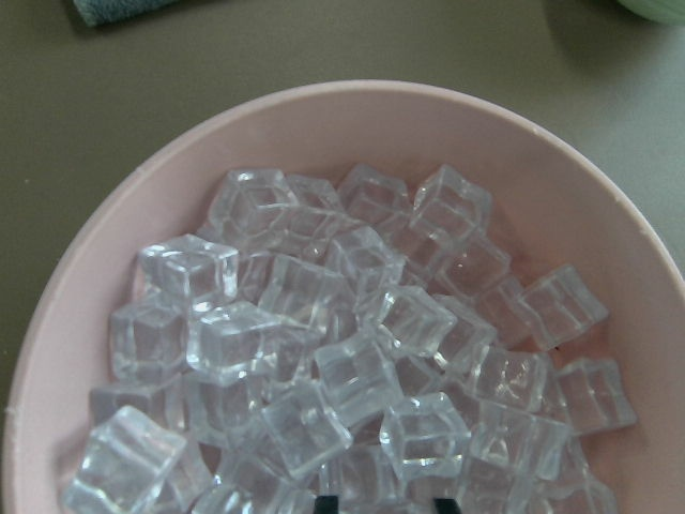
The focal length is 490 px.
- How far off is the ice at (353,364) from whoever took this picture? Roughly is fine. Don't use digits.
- One hundred seventy-seven millimetres
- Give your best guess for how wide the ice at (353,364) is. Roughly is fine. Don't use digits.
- Twenty-six millimetres
